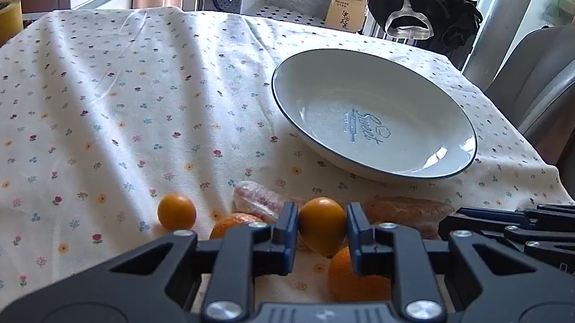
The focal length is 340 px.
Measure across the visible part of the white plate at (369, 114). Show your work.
True size ≈ 20.1 cm
Opposite edges: (272, 77), (473, 157)
Apparent size = √((473 - 272)² + (157 - 77)²) = 216 px
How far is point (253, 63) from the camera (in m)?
0.40
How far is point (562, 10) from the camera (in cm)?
108.7
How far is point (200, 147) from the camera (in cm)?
26.6
